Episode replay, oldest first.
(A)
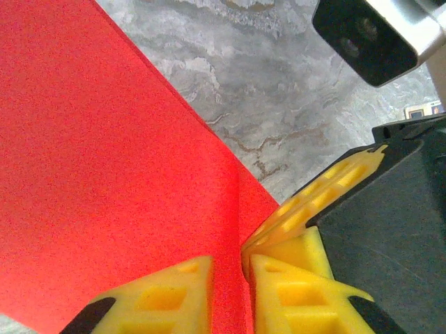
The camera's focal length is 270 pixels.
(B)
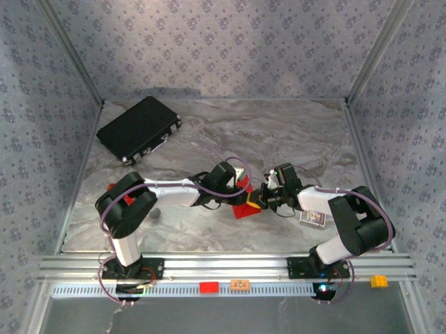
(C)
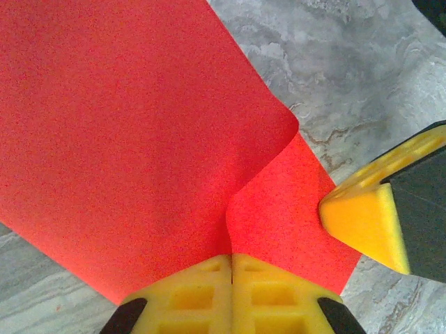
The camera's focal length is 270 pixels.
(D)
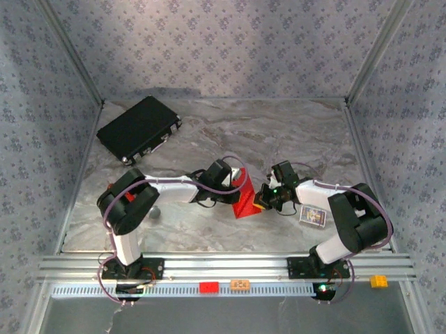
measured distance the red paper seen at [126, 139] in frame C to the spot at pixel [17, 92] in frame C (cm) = 3.1
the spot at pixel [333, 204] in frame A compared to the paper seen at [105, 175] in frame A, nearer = spot at pixel [333, 204] in frame A
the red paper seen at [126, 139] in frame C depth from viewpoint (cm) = 8.9
